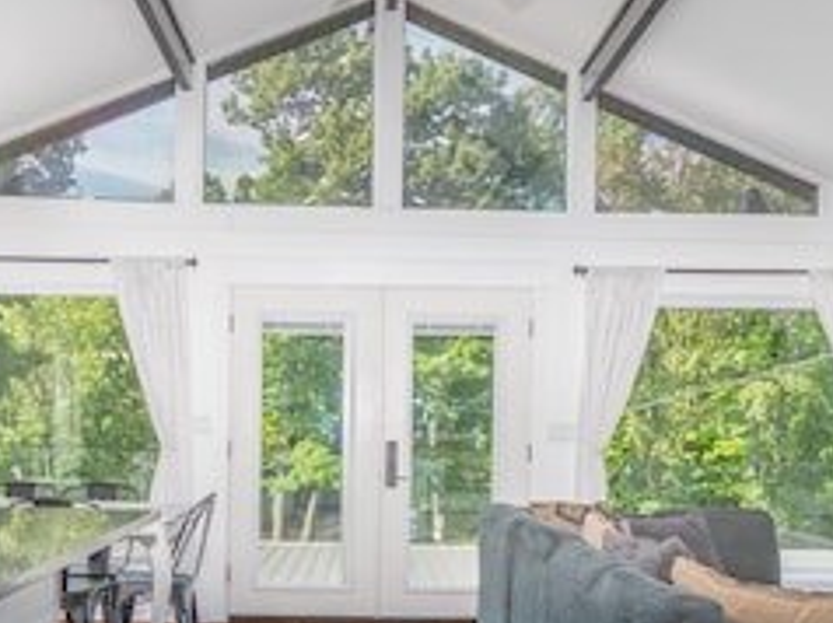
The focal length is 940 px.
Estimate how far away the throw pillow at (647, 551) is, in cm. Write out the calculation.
Endpoints: (604, 537), (691, 555)
Real size ≈ 28.8 cm
Size in pixels = √((691 - 604)² + (555 - 537)²) = 89 px
Depth = focal length · real size / size in pixels = 940 · 28.8 / 89 = 304.2 cm
